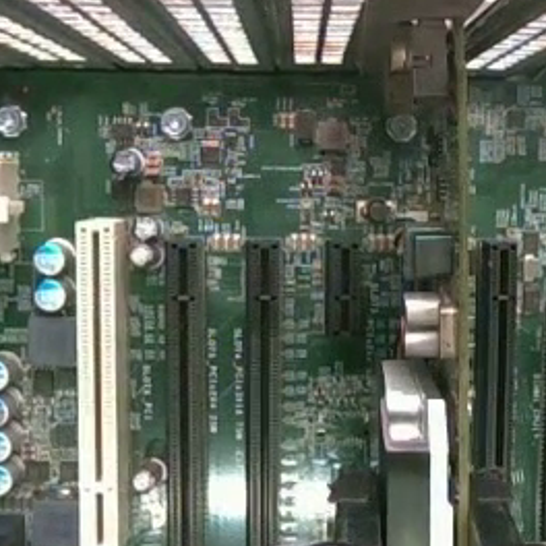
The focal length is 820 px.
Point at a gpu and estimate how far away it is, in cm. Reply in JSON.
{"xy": [418, 476], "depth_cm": 13.6}
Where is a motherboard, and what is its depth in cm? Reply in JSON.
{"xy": [232, 176], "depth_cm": 21.4}
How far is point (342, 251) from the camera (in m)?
0.210
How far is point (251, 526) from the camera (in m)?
0.218
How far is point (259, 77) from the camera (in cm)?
21.3
